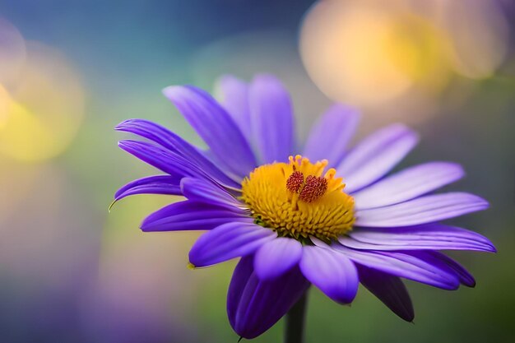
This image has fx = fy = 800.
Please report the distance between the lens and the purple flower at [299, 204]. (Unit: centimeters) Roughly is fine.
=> Around 11 centimetres
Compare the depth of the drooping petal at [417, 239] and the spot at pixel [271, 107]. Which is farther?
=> The spot at pixel [271, 107]
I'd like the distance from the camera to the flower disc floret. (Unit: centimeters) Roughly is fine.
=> Around 11 centimetres
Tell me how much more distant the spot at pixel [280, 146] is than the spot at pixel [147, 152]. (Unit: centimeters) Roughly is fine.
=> Around 3 centimetres
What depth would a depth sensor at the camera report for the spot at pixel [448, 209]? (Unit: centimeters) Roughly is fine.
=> Around 11 centimetres
